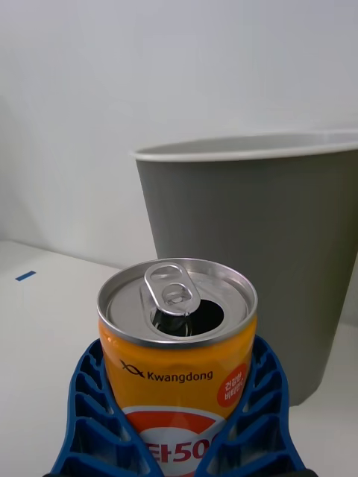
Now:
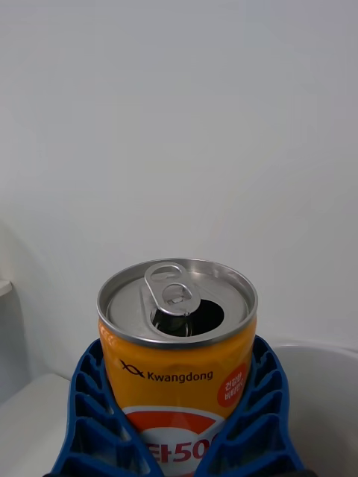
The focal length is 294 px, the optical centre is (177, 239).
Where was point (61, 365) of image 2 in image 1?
[21, 231]
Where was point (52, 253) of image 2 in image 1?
[27, 86]
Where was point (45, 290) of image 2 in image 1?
[13, 137]
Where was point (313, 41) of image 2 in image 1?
out of view
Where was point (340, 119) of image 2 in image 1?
out of view
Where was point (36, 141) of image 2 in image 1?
out of view
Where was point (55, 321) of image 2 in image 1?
[20, 176]
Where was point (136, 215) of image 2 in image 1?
[124, 10]
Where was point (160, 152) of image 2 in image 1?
out of view
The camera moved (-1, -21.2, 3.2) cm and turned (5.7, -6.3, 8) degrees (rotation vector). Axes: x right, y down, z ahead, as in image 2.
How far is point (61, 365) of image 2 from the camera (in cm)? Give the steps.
In image 1: (21, 231)
Lens distortion: small
With the camera's turn undone = (21, 231) rotated by (-5.7, 6.3, -8) degrees = (62, 279)
Parallax in y = 279 − 365 = -86 px
Pixels from centre = 279 − 239 = 40 px
Depth = (focal length × move down − pixels from centre × move ahead) ÷ parallax = (294 × (-21.2) − 40 × 3.2) ÷ (-86) = (-6232.8 − 128) ÷ (-86) = -6360.8 ÷ (-86) = 74.0 cm
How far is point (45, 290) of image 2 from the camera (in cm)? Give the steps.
In image 1: (13, 137)
Lens distortion: small
With the camera's turn undone = (13, 137) rotated by (-5.7, 6.3, -8) degrees = (47, 193)
Parallax in y = 193 − 290 = -97 px
Pixels from centre = 193 − 239 = -46 px
Depth = (focal length × move down − pixels from centre × move ahead) ÷ parallax = (294 × (-21.2) − (-46) × 3.2) ÷ (-97) = (-6232.8 − (-147.2)) ÷ (-97) = -6085.6 ÷ (-97) = 62.7 cm
